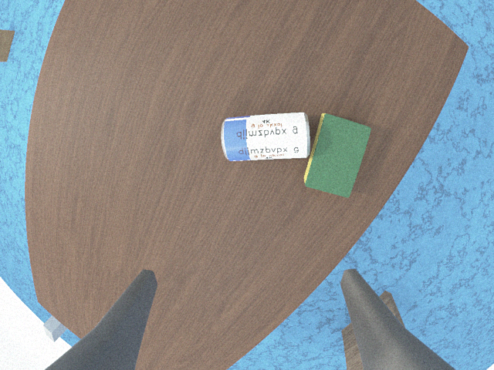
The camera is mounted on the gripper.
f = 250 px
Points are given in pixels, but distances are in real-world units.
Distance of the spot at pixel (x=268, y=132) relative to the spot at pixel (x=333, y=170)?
About 12 cm.
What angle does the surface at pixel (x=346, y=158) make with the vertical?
About 90 deg.
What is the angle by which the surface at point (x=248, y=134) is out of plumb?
About 75 deg.
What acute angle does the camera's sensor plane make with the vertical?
About 70 deg.
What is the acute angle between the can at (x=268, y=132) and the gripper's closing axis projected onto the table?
About 5 deg.
